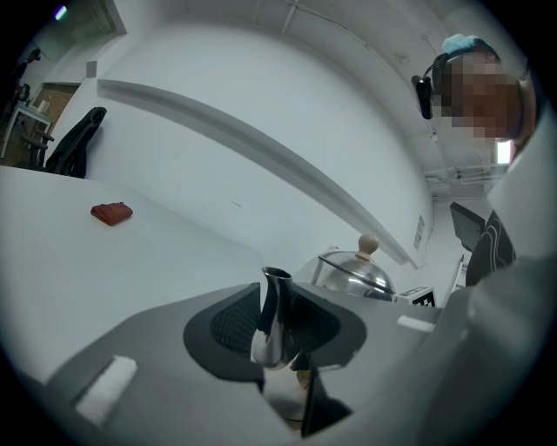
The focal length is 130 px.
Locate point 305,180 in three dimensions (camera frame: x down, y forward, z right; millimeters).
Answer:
(-334, 1028, 219)

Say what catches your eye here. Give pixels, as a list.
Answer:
- domed lid (352, 272)

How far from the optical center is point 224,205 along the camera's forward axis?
0.876 meters

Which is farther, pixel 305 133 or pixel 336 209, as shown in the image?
pixel 336 209

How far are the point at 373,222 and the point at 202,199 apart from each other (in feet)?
5.185

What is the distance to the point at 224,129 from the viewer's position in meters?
0.819

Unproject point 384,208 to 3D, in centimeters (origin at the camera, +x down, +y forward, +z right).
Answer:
(-13.8, 115.5, 111.4)

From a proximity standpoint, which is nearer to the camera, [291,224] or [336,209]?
[291,224]

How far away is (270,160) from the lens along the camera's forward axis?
94.0cm

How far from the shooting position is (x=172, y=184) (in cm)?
75.9

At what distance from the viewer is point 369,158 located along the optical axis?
1.053 meters

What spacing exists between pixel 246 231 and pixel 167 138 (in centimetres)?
94.4

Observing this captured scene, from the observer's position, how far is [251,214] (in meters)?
0.933

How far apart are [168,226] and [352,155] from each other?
138.1 cm

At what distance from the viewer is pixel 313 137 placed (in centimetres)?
86.5

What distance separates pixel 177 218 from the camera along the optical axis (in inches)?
26.81

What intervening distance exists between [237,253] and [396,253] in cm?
216.3
